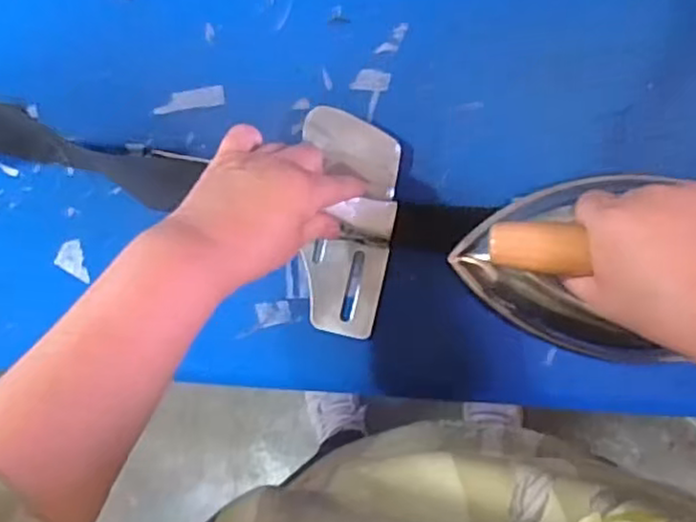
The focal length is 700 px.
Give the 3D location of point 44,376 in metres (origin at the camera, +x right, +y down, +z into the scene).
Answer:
(-0.150, 0.057, 0.344)

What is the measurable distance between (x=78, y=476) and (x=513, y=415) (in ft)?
3.304

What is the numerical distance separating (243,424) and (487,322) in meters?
0.905

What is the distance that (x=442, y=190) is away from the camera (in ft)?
1.739

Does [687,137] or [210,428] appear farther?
[210,428]

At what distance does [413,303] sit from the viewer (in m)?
0.532

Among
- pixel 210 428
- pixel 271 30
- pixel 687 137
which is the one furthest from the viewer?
pixel 210 428

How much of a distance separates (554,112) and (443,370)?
21.4 cm

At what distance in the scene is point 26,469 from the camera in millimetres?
322

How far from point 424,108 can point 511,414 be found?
0.840m

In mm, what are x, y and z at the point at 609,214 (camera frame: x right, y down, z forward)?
(142, -25, 378)

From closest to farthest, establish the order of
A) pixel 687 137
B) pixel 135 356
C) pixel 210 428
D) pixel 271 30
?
pixel 135 356
pixel 687 137
pixel 271 30
pixel 210 428

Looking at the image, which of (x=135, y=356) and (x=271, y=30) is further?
(x=271, y=30)

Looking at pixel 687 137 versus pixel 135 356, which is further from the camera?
pixel 687 137

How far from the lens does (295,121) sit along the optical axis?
545 mm

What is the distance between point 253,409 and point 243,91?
885 mm

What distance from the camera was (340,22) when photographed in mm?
548

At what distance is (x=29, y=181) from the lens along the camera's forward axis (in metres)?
0.587

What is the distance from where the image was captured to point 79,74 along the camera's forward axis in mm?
579

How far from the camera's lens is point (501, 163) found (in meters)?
0.530

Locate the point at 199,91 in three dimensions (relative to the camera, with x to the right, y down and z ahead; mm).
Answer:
(-120, -137, 565)

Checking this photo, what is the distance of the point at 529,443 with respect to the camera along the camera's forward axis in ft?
1.331

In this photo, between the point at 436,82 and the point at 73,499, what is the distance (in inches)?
15.05
